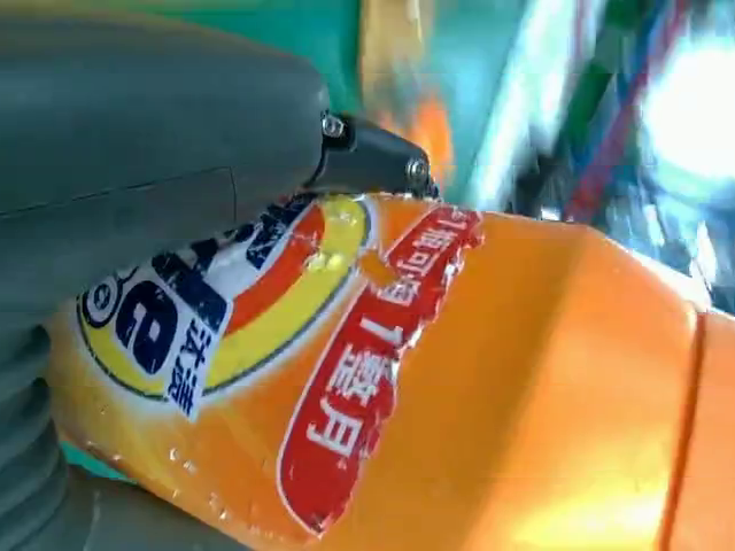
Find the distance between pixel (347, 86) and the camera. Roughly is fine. 44 centimetres from the camera.
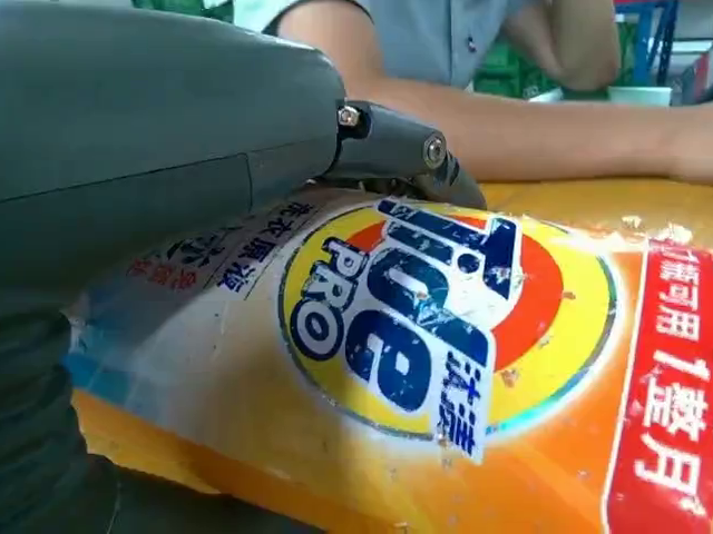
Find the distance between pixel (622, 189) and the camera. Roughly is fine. 30 centimetres from the camera.
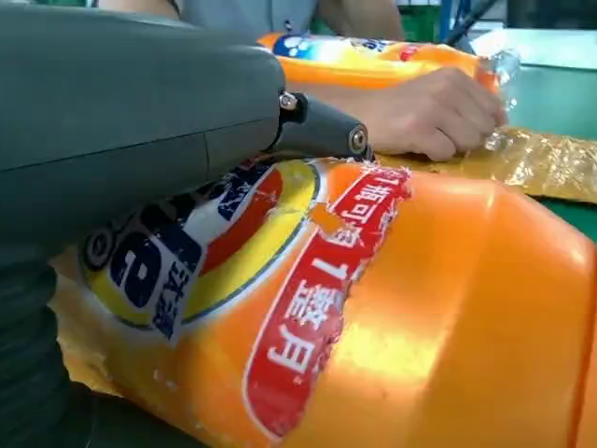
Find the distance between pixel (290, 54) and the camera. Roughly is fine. 46 centimetres from the camera.
